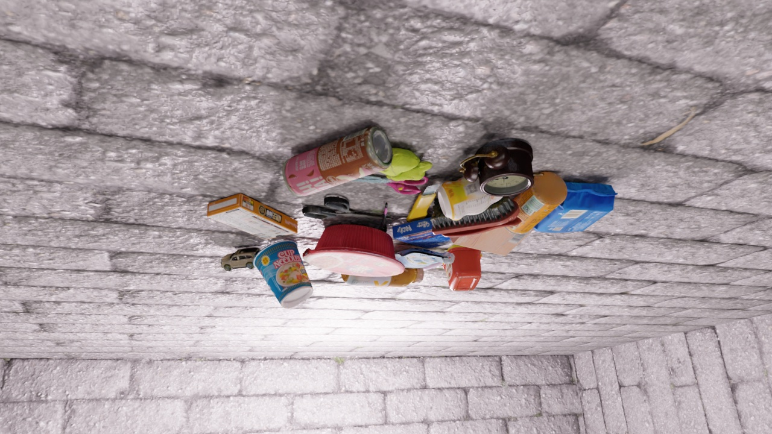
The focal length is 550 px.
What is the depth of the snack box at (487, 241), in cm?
103.8
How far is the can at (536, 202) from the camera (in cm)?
91.7
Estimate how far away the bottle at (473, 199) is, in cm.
85.8
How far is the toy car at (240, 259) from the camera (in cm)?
114.1
